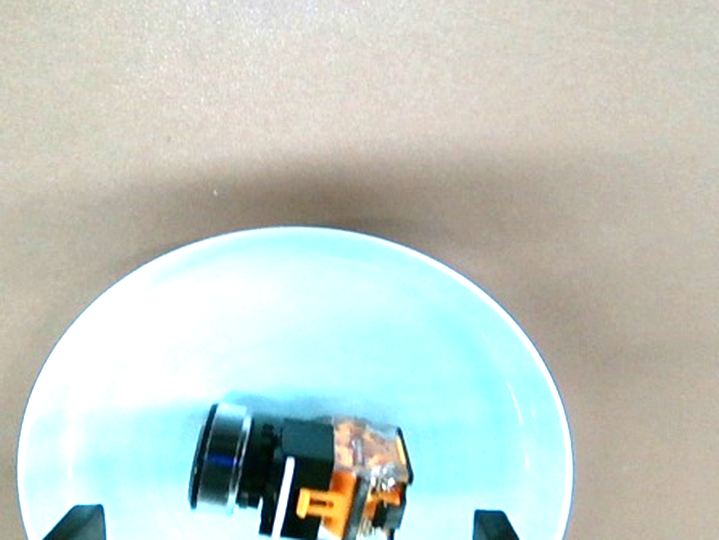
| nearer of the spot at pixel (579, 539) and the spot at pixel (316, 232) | The spot at pixel (316, 232) |
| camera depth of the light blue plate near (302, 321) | 206 mm |
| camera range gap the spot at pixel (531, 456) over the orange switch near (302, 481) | 32 mm |
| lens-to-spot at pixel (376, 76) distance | 195 mm |
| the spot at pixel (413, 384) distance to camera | 215 mm |
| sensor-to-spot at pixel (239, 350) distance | 208 mm |
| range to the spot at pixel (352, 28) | 192 mm |
